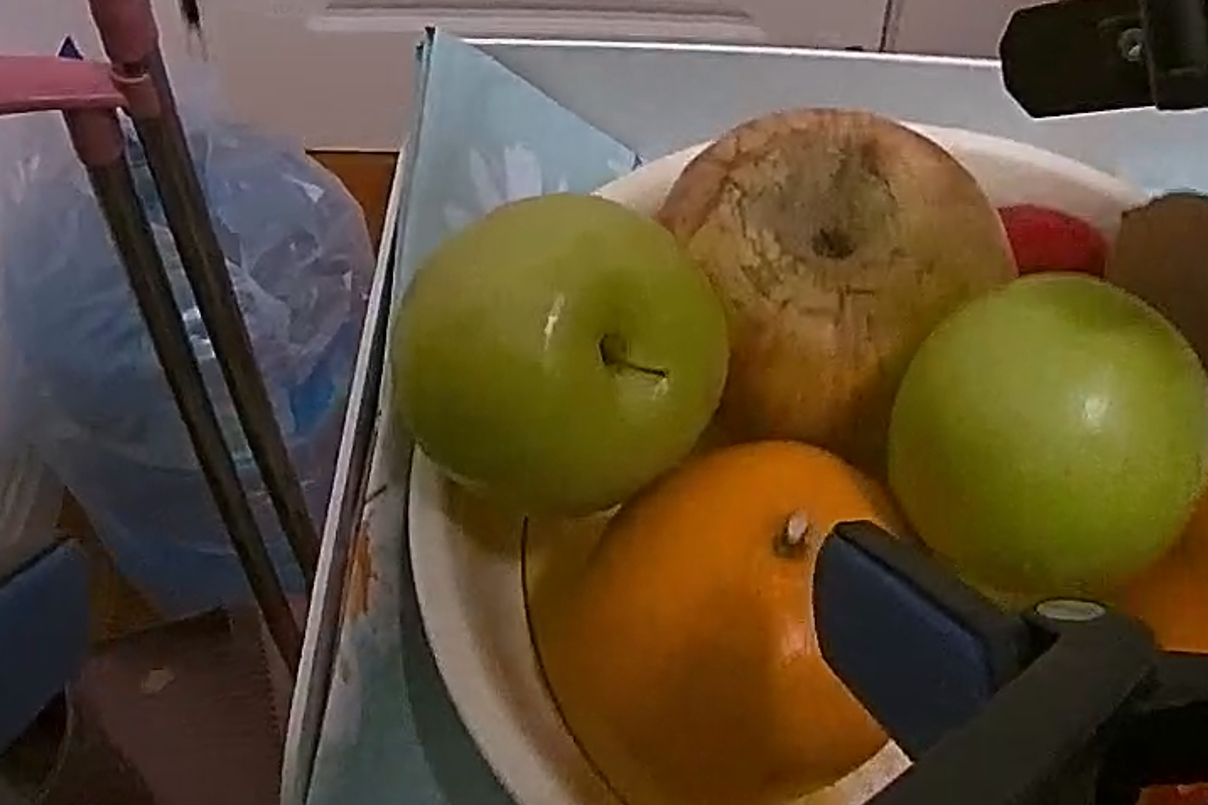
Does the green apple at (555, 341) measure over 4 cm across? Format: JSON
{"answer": true}
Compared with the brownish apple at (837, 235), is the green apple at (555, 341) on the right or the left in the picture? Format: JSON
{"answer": "left"}
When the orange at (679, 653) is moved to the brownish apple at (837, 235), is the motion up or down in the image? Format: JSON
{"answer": "up"}
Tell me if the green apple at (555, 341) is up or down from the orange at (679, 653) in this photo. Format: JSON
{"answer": "up"}
